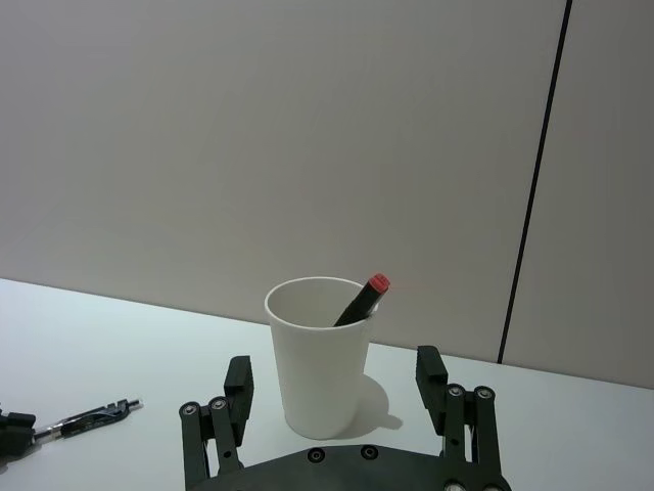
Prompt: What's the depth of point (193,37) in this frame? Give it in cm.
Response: Its depth is about 38.6 cm.

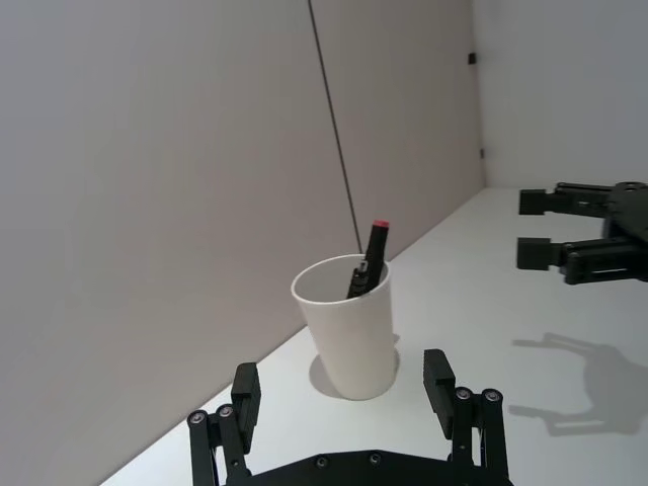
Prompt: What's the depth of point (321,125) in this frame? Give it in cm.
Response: Its depth is about 47.4 cm.

